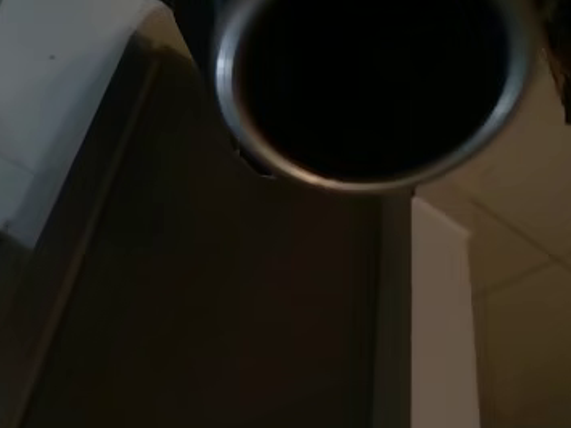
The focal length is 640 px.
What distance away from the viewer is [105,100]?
0.820m

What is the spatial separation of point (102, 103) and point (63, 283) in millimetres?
264

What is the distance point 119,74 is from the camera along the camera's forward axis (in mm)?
857

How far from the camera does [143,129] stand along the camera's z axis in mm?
842

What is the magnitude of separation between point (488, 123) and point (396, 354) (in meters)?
0.852

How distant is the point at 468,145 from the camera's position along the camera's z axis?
0.283 ft

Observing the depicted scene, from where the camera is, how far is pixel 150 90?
883 millimetres

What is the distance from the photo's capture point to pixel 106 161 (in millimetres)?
779

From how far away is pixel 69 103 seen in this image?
3.394 ft

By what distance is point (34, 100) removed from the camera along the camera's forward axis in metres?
1.036

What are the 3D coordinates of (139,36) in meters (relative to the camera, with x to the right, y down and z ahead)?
(-0.217, -0.261, 0.925)

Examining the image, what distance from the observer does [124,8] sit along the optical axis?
90.1 centimetres

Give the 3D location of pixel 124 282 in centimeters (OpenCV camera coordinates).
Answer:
(-18.7, 7.9, 71.9)

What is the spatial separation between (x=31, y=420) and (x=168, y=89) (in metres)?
0.501

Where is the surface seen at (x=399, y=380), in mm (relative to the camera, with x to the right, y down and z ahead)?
(155, 229, 872)
